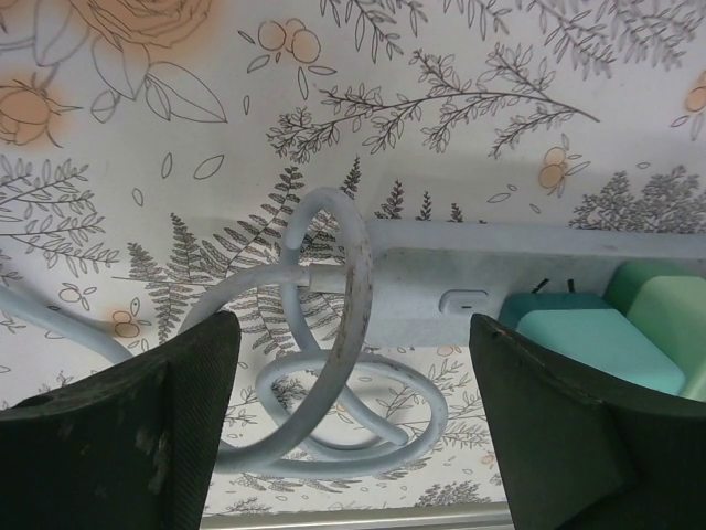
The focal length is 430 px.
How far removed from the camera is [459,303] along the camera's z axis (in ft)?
0.515

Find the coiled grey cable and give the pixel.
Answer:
(359, 277)

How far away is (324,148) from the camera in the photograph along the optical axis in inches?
5.91

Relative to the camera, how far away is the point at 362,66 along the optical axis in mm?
139

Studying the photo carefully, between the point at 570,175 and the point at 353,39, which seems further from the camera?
the point at 570,175

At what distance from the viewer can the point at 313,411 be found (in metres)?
0.117

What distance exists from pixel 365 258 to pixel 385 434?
13.0 centimetres

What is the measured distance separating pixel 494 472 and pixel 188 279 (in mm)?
222

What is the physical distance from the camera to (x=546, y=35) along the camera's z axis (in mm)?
144

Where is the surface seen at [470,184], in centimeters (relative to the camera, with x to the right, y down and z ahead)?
(4.7, -3.1, 16.7)

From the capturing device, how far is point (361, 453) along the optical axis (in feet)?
0.763

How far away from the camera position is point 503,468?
0.112 meters

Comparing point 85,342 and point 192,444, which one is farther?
point 85,342

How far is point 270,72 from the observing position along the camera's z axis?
0.444ft

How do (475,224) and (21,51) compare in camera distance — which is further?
(475,224)

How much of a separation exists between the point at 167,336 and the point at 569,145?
0.177m

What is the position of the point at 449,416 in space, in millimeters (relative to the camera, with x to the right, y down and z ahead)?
(55, 82, 234)

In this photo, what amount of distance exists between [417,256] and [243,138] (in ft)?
0.232
